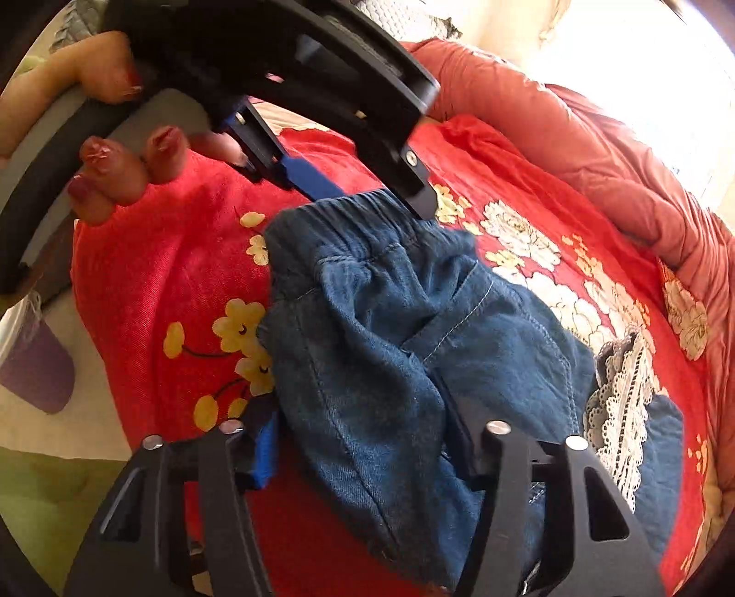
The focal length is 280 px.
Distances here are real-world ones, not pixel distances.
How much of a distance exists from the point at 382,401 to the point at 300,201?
0.490 feet

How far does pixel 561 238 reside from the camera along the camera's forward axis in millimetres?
322

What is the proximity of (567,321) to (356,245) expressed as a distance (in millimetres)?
202

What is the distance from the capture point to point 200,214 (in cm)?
15.0

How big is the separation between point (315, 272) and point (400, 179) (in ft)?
0.178

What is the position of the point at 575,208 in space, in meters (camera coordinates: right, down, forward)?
(0.384, -0.170, 0.387)

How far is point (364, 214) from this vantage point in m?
0.114

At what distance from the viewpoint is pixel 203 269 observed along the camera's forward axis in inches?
5.14

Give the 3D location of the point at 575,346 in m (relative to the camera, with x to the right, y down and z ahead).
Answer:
(0.143, 0.031, 0.151)

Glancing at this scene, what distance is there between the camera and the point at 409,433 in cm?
8.2

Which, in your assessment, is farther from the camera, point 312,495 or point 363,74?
point 312,495

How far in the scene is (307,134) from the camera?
28.7 centimetres

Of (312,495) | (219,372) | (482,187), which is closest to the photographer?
(312,495)

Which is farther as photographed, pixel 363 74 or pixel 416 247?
pixel 416 247

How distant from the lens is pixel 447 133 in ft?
1.524

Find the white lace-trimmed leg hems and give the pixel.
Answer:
[620,400]

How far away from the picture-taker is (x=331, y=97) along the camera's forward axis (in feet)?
0.246

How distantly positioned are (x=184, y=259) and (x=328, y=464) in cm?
12.7
